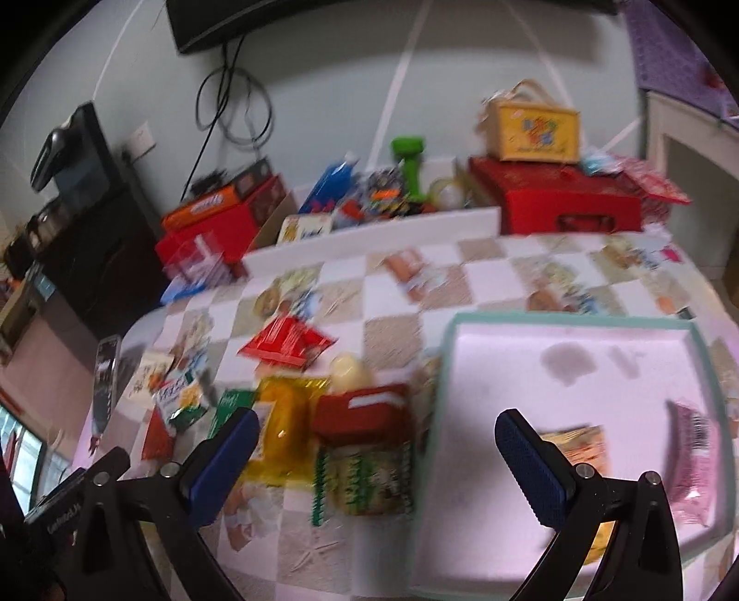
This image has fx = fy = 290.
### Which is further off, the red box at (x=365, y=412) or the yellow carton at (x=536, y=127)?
yellow carton

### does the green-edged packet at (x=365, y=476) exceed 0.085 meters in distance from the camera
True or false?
True.

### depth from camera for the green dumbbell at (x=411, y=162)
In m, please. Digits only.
0.551

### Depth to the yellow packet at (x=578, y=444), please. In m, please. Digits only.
0.139

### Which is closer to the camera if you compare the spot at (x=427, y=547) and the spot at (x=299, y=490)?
spot at (x=427, y=547)

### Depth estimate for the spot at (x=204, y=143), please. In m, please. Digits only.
0.481

